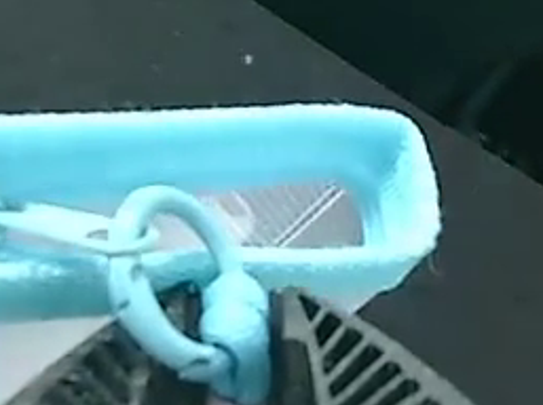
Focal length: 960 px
Pixel [199, 100] and pixel [358, 395]: which is further from the camera? Answer: pixel [199, 100]
How far does pixel [231, 66] lie from the point of view of this shot (inches)? Answer: 19.3
Guess how far pixel [541, 323] is from the lens. (Unit: inches) Answer: 16.6
Distance from pixel [199, 100] to pixel [541, 323] (inches)? Answer: 7.5
Checking: how far is pixel [125, 344] from my camera right now (inches)? Answer: 4.6
How far into the scene is pixel [461, 332], counting from the camera (inches)? Answer: 15.9
Depth to pixel [531, 258], please. (Unit: inches) Answer: 17.7
Length of the straight line joining pixel [461, 332] and pixel [531, 258] (inches)? Answer: 2.7
